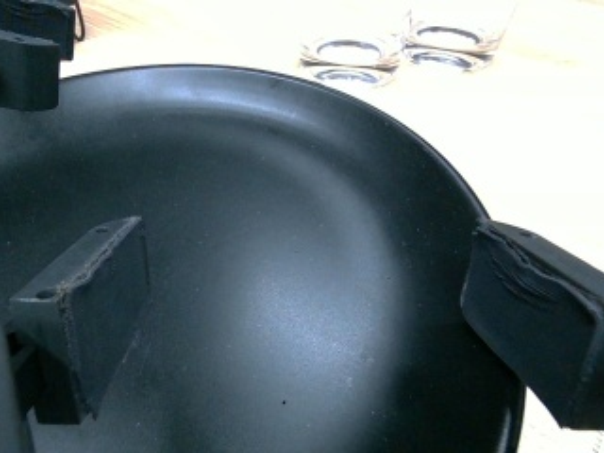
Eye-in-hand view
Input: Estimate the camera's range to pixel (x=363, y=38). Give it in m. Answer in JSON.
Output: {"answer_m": 0.246}
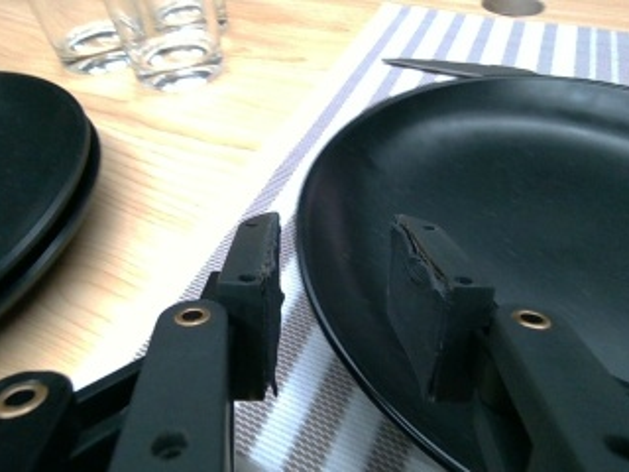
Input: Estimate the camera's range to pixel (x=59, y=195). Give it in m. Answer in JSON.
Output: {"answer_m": 0.162}
